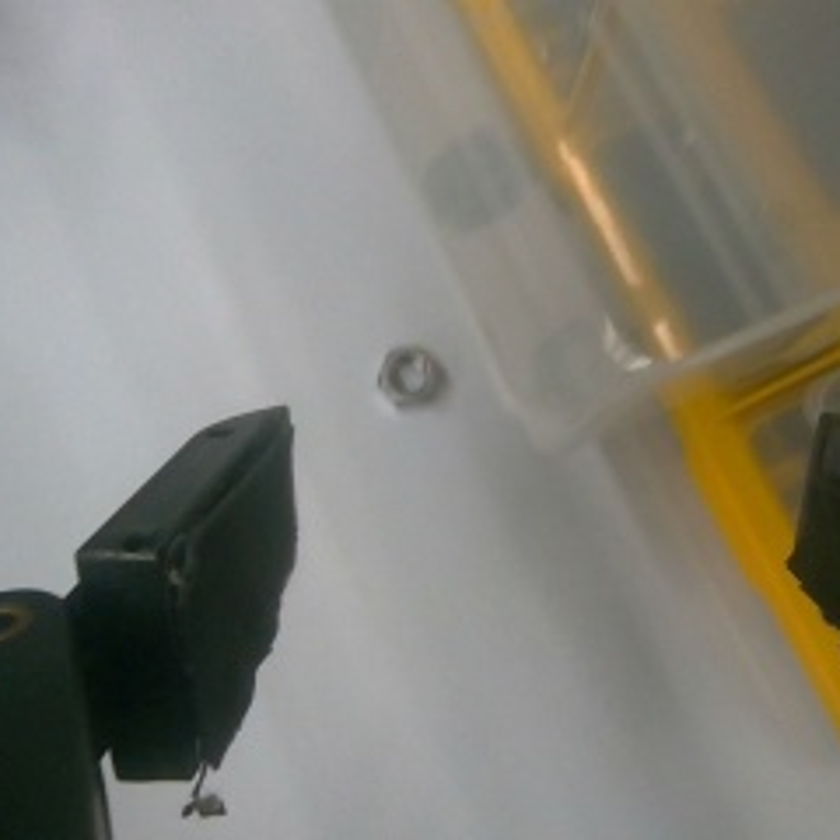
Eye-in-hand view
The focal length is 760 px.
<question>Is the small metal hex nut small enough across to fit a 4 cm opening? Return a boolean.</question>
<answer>True</answer>
